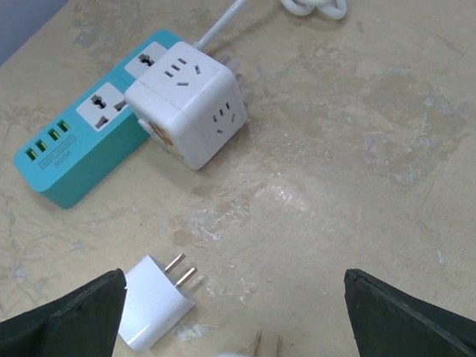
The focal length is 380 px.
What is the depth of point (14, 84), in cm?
35.6
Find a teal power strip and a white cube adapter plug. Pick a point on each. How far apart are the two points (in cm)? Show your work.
Teal power strip: at (74, 147), depth ~ 27.1 cm
White cube adapter plug: at (189, 103), depth ~ 23.1 cm
Difference across the image ~ 9.1 cm
Depth difference = 27.1 - 23.1 = 4.0 cm
Straight-line distance = sqrt(difference across the image**2 + depth difference**2) = sqrt(9.1**2 + 4.0**2) = 9.9 cm
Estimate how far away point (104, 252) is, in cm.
26.9
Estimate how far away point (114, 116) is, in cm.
27.4
